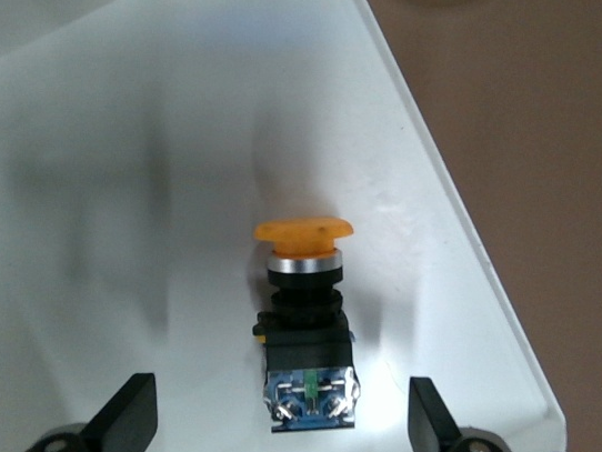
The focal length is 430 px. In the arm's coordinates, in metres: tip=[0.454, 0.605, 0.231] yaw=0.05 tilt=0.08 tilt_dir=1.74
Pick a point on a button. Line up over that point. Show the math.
Button: at (303, 324)
Going straight down, the gripper lands at: (286, 386)
Error right in the picture ≈ 0.007 m
Error up in the picture ≈ 0.025 m
Picture right, in the arm's axes = (cos(yaw), sin(yaw)) = (cos(0.05), sin(0.05)) = (0.999, 0.050)
Picture up, in the arm's axes = (-sin(yaw), cos(yaw)) = (-0.050, 0.999)
Move = error right × picture right + error up × picture up = 0.007 × (0.999, 0.050) + 0.025 × (-0.050, 0.999) = (0.006, 0.025) m
Goal = tip + move = (0.454, 0.605) + (0.006, 0.025) = (0.460, 0.630) m
Length of the move = √(0.006² + 0.025²) = 0.026 m
Already lined up (within 0.02 m)? 0.026 ≥ 0.02, so no
